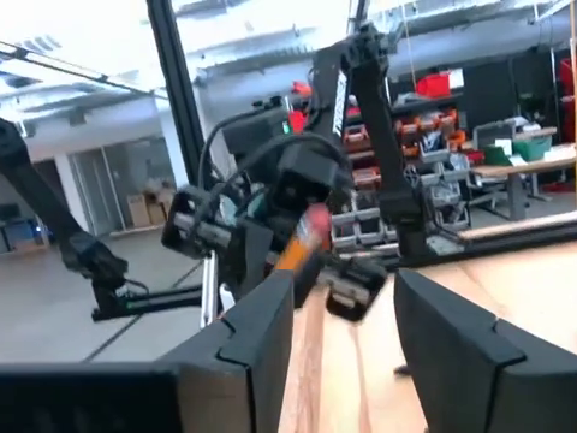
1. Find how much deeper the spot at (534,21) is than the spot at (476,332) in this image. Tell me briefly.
The extra depth of the spot at (534,21) over the spot at (476,332) is 14.3 feet.
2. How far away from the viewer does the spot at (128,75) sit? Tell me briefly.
The spot at (128,75) has a depth from the camera of 15.9 feet.
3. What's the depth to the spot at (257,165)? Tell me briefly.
The distance between the lens and the spot at (257,165) is 1.2 feet.
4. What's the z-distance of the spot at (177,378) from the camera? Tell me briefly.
Relative to the camera, the spot at (177,378) sits at a depth of 0.1 feet.
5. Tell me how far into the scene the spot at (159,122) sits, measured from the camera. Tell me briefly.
The depth of the spot at (159,122) is 15.9 feet.
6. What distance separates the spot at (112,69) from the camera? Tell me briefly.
In camera coordinates, the spot at (112,69) has a depth of 15.2 feet.
